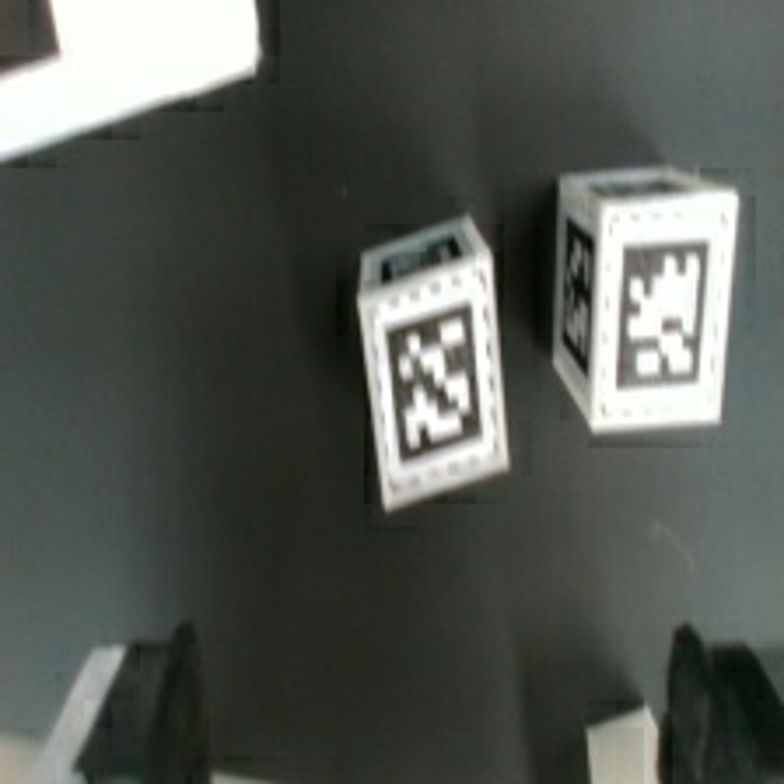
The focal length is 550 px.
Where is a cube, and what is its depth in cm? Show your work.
Pixel: (425, 299)
Edge pixels: (369, 371), (498, 355)
Span in pixels = √((498 − 369)² + (371 − 355)²) = 130 px
Actual span ≈ 3.0 cm
Distance = focal length × actual span ÷ span in pixels = 550 × 3.0 ÷ 130 = 12.7 cm
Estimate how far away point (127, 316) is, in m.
0.153
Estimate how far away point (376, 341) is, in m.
0.125
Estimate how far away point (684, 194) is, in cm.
12.3
